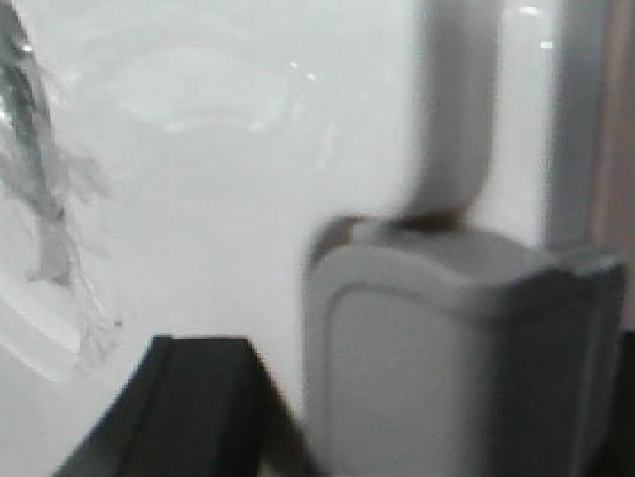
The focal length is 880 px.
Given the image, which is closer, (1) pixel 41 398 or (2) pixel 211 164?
(2) pixel 211 164

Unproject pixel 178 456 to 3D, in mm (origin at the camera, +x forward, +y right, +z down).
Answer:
(88, -13, 21)

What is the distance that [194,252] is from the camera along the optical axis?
11.8 cm

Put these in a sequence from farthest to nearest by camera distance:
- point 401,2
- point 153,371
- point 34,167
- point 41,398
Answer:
point 41,398, point 34,167, point 153,371, point 401,2

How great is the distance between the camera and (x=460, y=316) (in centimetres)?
7.7

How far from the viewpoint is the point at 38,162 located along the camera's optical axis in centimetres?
15.5

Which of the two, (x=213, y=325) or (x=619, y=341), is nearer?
(x=619, y=341)

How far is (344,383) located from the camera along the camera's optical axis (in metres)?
0.09

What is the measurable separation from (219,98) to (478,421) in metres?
0.05

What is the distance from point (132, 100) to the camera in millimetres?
116

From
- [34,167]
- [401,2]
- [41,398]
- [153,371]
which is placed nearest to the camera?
[401,2]

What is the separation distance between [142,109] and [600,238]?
0.198ft

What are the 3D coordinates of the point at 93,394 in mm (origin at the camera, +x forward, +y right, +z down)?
(174, -42, 29)

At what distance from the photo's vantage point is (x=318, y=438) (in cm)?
10.1

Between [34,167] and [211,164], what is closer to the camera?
[211,164]

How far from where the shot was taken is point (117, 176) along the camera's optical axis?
0.13 m

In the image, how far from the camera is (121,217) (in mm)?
133

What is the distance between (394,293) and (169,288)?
0.162 feet

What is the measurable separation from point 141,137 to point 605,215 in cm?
6.1

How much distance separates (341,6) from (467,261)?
0.093 ft

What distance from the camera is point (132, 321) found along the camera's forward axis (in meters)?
0.14

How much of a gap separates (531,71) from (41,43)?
84 millimetres

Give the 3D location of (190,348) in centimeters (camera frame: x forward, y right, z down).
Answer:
(10.5, -1.4, 1.3)
